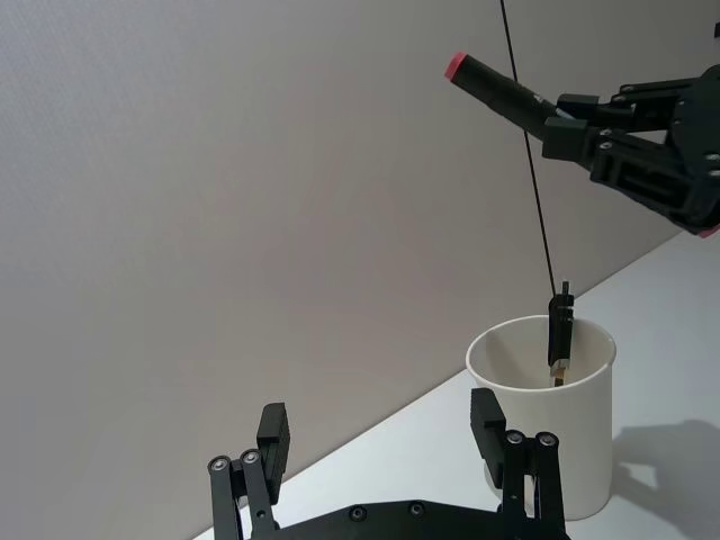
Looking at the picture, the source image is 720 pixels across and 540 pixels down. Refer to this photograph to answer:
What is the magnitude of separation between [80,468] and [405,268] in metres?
0.30

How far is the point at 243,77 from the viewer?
0.33 metres

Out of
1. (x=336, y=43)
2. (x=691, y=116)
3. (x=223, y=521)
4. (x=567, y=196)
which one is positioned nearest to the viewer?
(x=223, y=521)

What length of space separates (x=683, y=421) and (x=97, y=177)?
1.514 feet

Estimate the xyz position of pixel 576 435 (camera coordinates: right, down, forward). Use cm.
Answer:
(12.5, 10.1, 25.7)

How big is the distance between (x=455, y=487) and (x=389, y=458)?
66mm

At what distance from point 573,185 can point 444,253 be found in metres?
0.20

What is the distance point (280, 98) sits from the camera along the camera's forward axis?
347mm

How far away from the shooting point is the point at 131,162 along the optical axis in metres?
0.30

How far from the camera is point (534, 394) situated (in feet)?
0.81

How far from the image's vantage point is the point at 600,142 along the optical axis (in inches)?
7.08

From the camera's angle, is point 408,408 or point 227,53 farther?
point 408,408

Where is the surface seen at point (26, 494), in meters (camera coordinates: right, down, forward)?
(-0.231, 0.159, 0.303)

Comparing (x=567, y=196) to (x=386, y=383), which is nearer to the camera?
(x=386, y=383)

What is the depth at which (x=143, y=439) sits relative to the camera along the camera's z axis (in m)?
0.33

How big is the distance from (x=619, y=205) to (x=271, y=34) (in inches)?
18.32

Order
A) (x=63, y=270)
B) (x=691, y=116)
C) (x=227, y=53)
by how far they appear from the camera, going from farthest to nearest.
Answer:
(x=227, y=53)
(x=63, y=270)
(x=691, y=116)

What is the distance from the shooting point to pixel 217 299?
0.35 meters

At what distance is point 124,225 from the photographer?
309mm

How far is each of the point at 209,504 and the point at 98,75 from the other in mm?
336

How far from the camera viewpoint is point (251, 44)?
1.085 feet

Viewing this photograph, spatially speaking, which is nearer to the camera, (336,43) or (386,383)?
(336,43)

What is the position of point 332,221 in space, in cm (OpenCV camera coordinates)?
(-2.6, -3.7, 38.2)
